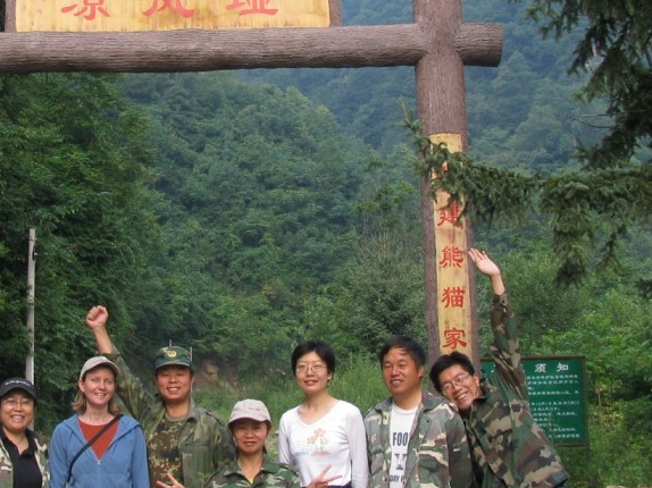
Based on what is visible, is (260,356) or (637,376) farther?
(260,356)

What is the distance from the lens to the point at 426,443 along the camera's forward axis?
14.8 ft

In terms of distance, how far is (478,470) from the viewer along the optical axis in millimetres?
4638

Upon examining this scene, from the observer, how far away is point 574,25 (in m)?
7.32

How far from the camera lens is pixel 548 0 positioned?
22.8 ft

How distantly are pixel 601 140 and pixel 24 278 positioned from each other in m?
9.47

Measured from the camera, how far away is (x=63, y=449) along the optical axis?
4.59 meters

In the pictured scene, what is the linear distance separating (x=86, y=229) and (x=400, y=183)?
14.3 metres

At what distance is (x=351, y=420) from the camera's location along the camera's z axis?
462cm

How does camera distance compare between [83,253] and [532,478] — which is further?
[83,253]

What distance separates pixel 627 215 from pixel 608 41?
1273 millimetres

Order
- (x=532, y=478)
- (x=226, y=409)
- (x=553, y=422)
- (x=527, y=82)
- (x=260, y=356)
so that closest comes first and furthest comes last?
(x=532, y=478)
(x=553, y=422)
(x=226, y=409)
(x=260, y=356)
(x=527, y=82)

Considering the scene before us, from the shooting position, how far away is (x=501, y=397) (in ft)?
15.1

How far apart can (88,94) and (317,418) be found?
13.6 m

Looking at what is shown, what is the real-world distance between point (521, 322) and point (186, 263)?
15.3 meters

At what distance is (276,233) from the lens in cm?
3786

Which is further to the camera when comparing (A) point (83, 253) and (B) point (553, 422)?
(A) point (83, 253)

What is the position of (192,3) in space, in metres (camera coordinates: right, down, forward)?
(-0.81, -1.47, 7.36)

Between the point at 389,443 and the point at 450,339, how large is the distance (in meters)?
2.66

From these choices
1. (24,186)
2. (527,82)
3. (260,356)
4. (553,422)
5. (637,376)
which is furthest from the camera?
(527,82)

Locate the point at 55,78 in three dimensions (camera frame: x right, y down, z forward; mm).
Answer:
(-3858, -2356, 17021)

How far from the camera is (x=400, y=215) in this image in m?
31.8

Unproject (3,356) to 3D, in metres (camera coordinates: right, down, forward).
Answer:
(-3.97, 1.41, 14.84)
